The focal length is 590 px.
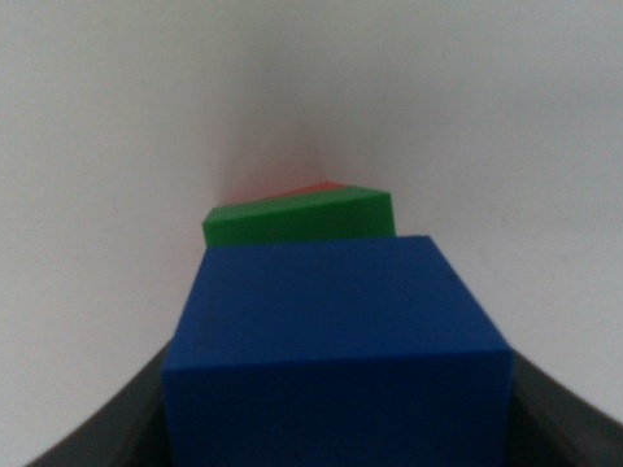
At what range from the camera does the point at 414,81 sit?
0.256m

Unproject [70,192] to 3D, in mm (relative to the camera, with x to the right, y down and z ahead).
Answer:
(-102, -17, 249)

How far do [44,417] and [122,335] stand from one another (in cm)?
5.1

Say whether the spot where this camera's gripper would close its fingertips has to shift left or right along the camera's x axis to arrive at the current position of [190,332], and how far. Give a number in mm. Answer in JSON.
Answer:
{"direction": "left", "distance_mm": 25}

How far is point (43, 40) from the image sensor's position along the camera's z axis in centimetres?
24.0

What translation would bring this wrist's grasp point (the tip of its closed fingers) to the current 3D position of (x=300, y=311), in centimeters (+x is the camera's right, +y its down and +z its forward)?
(-0.6, -1.4, -0.4)

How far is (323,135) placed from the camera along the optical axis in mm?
254

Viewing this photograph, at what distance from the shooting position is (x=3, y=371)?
0.258m

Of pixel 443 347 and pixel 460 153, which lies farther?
pixel 460 153

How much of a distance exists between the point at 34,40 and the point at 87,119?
3.7cm

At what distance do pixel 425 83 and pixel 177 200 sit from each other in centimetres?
11.8

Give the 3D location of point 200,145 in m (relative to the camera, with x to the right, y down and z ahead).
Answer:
(-0.047, -0.037, 0.248)

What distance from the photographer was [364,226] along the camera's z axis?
0.176 meters

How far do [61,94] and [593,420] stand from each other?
0.231m

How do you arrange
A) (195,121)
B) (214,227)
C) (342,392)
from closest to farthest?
(342,392)
(214,227)
(195,121)

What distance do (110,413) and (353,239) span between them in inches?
3.37

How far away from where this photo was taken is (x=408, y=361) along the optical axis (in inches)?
3.89

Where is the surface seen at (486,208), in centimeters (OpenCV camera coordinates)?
(7.9, -1.1, 26.5)

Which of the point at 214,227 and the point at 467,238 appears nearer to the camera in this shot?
the point at 214,227

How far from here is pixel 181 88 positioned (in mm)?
245

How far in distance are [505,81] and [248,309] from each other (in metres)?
0.192

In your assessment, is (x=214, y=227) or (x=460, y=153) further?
(x=460, y=153)

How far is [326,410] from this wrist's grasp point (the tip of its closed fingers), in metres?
0.022

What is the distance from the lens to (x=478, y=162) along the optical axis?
262mm

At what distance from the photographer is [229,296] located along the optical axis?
12.0 centimetres

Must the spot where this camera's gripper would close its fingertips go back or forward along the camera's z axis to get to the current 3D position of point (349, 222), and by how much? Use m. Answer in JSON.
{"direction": "forward", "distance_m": 0.054}

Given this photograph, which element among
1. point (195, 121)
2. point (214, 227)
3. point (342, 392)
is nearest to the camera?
point (342, 392)
